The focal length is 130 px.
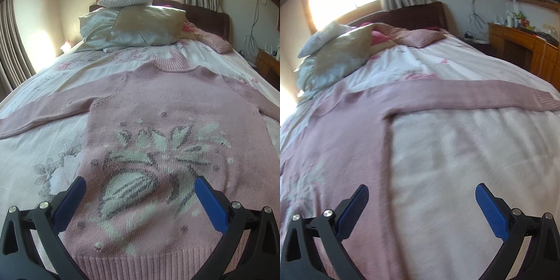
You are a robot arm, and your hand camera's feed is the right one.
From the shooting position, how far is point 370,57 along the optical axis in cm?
70.5

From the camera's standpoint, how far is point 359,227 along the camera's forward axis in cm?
15.3

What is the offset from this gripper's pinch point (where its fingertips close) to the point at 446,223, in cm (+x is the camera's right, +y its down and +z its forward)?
(3.1, 6.4, 1.5)

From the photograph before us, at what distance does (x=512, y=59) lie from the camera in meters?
1.288

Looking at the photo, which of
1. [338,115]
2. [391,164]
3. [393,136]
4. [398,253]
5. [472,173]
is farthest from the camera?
[338,115]

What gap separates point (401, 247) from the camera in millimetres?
129

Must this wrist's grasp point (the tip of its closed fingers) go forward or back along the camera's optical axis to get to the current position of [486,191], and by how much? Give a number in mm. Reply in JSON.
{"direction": "back", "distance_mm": 36}

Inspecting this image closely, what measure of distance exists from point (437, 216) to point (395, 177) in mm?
88

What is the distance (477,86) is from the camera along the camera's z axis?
30.8cm

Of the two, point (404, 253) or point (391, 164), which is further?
point (391, 164)

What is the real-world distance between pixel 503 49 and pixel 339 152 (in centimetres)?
209.5

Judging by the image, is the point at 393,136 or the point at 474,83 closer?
the point at 393,136

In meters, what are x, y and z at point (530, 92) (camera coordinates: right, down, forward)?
(0.308, -0.138, 0.256)

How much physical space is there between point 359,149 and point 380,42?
912mm

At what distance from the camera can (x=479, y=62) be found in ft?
1.366

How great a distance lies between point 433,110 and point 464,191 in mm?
175

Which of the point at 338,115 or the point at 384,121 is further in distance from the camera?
the point at 338,115

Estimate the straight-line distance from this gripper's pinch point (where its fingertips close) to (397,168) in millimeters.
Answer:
88

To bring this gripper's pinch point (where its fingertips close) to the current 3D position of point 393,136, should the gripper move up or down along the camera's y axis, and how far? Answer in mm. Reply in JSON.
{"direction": "up", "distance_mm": 51}

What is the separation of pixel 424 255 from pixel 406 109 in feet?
0.883

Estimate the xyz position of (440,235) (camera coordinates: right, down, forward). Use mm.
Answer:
(26, 120, 133)

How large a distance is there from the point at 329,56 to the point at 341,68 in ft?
0.485

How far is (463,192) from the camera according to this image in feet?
0.540

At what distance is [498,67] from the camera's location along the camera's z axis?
14.47 inches

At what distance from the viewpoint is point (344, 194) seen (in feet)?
0.627

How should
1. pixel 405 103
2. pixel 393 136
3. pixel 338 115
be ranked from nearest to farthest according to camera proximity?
pixel 393 136 < pixel 405 103 < pixel 338 115

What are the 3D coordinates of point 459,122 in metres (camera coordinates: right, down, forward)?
(0.075, -0.035, 0.242)
